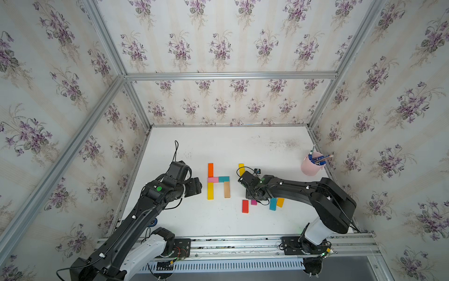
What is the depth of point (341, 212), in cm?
45.5
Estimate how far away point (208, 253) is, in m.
0.736
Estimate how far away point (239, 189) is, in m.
0.923
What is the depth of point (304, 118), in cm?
123.8
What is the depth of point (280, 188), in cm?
57.8
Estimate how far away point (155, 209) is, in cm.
48.2
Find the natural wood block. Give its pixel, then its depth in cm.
(227, 186), 92.5 cm
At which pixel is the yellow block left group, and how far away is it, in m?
(210, 185), 0.933 m
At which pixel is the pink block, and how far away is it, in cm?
(210, 179), 96.1 cm
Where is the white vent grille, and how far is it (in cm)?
(146, 266), 70.3 cm
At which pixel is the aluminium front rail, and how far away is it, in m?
(345, 245), 0.772 m
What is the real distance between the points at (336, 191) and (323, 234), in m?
0.190
